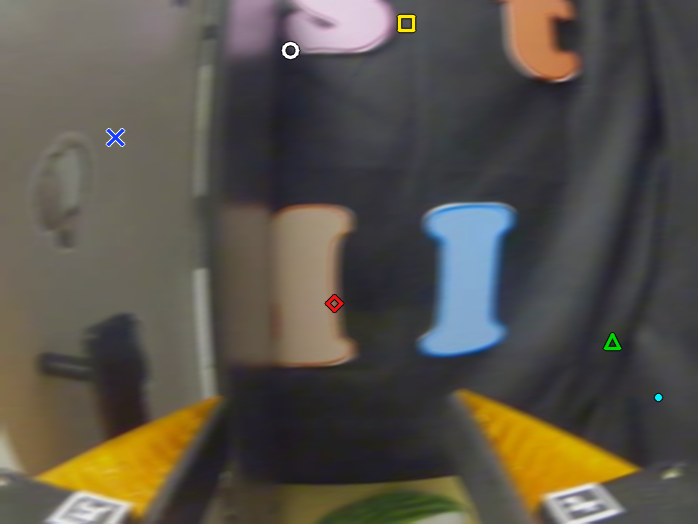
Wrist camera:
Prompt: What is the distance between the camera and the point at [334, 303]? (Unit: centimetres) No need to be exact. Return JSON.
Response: {"estimate_cm": 77}

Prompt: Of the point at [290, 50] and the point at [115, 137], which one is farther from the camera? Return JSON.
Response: {"estimate": "point at [290, 50]"}

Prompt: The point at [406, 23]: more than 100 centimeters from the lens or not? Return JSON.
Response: {"estimate": false}

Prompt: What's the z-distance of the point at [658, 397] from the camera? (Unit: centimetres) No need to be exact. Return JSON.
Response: {"estimate_cm": 73}

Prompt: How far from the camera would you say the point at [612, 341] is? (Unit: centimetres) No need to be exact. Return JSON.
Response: {"estimate_cm": 83}

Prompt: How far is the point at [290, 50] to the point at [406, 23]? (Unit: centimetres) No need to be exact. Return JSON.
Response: {"estimate_cm": 23}

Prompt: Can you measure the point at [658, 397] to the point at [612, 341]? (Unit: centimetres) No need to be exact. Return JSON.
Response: {"estimate_cm": 20}

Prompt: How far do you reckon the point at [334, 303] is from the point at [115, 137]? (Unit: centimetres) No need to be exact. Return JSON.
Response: {"estimate_cm": 61}

